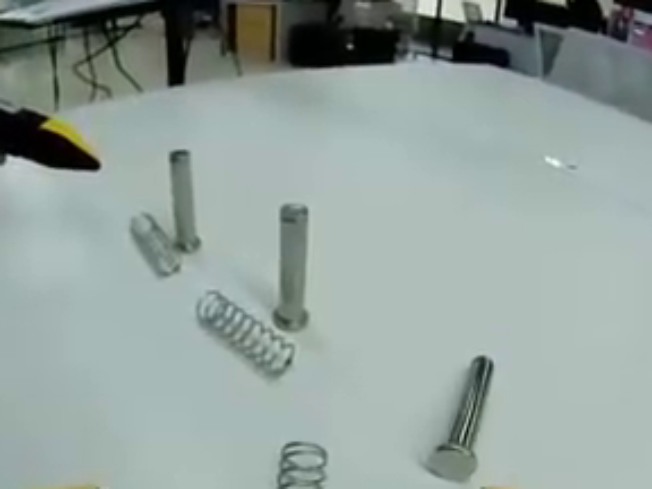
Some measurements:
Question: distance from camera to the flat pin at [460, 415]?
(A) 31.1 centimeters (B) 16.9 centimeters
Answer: (B) 16.9 centimeters

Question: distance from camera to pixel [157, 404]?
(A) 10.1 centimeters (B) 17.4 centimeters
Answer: (B) 17.4 centimeters

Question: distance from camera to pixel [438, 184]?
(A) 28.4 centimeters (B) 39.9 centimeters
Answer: (B) 39.9 centimeters

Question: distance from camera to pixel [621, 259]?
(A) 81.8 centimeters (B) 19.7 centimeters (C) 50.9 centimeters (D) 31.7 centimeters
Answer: (D) 31.7 centimeters

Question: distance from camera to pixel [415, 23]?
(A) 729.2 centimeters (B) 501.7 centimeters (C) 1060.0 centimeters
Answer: (B) 501.7 centimeters

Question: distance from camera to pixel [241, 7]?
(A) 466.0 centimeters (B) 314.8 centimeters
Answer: (A) 466.0 centimeters

